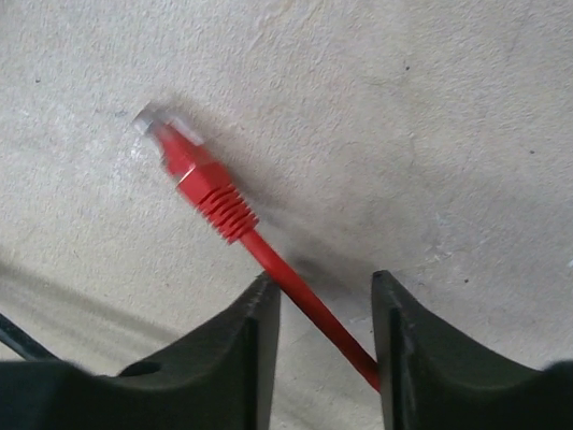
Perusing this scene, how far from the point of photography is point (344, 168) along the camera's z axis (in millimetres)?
139

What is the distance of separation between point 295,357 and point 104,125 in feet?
0.329

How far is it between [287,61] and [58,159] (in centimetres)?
7.7

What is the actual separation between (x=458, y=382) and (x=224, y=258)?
0.107 metres

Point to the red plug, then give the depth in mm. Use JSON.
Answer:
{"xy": [188, 171], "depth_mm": 134}

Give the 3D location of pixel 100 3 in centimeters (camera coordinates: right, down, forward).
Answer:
(-4.9, -5.6, 13.1)

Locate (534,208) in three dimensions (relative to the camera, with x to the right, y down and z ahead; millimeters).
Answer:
(76, -2, 135)

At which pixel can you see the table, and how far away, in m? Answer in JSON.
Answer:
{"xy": [512, 127], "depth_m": 0.127}

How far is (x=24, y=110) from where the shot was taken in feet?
0.478

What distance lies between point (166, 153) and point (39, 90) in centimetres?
4.1

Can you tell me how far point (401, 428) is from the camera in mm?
93

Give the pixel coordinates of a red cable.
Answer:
[318, 311]

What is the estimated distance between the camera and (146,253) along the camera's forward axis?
160 mm

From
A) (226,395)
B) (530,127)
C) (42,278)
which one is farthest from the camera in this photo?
(42,278)

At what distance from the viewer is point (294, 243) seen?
15.1cm

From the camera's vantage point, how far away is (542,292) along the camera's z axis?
14.6cm

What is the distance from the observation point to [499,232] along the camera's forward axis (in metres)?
0.140

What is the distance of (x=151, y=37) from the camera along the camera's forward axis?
13.2cm

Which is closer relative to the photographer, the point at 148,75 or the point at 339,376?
the point at 148,75

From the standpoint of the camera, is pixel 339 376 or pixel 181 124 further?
pixel 339 376
